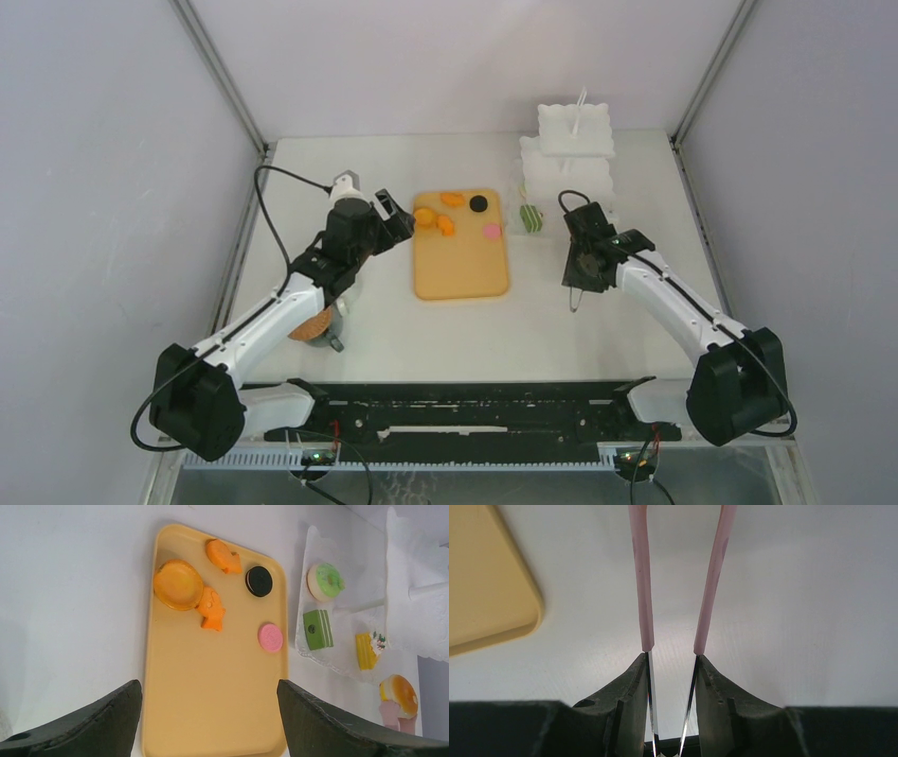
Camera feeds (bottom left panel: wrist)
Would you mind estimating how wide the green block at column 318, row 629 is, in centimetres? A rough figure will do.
4 centimetres.

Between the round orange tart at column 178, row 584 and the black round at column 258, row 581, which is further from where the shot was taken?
The black round.

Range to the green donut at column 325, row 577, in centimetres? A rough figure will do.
47 centimetres.

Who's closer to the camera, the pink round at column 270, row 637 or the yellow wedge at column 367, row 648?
The pink round.

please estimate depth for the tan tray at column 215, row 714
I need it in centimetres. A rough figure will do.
35 centimetres.

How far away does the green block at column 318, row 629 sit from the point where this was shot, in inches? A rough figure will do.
17 inches.

